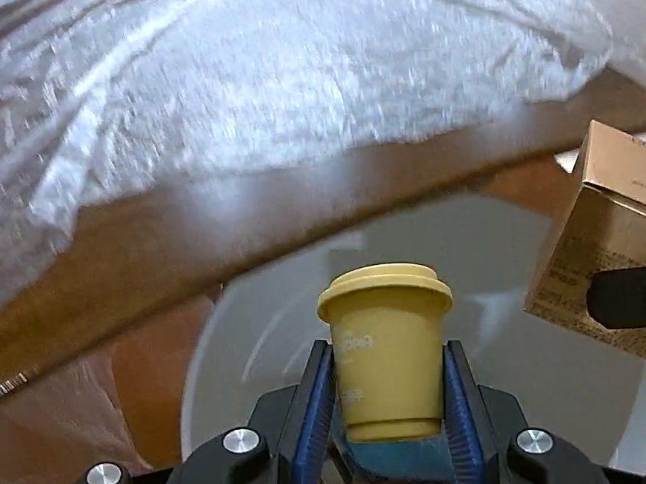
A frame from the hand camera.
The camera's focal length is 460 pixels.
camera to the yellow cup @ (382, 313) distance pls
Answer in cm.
11.4 centimeters
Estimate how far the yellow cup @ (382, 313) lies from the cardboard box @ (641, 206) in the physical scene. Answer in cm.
8.4 centimeters
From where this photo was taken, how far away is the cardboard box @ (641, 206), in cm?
12.2 centimeters
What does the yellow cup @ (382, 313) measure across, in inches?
1.1 inches
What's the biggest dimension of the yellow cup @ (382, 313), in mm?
45 millimeters
